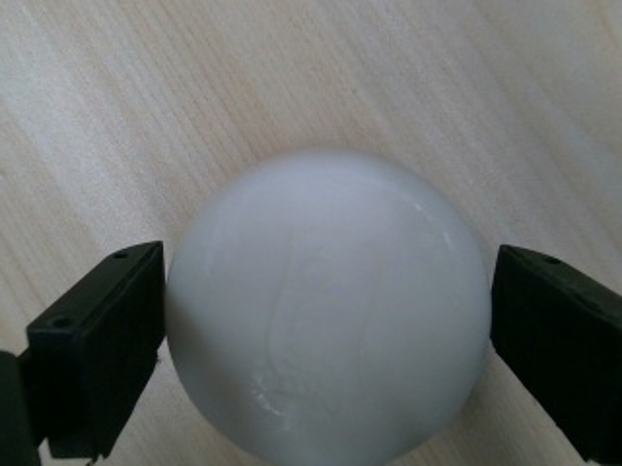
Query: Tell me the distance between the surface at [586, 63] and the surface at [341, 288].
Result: They're about 9.2 centimeters apart.
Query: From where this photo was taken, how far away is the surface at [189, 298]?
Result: About 7.2 centimeters.
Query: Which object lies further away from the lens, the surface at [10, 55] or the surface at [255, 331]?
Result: The surface at [10, 55], it's more distant.
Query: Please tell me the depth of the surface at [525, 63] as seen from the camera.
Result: About 11.0 centimeters from the camera.
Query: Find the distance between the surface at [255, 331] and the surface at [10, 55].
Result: It's about 9.9 centimeters.
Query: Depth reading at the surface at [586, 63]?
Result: I'd estimate 11.0 centimeters.
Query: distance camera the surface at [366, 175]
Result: Looks like 7.4 centimeters.
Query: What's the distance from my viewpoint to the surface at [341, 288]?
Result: Depth: 7.1 centimeters.
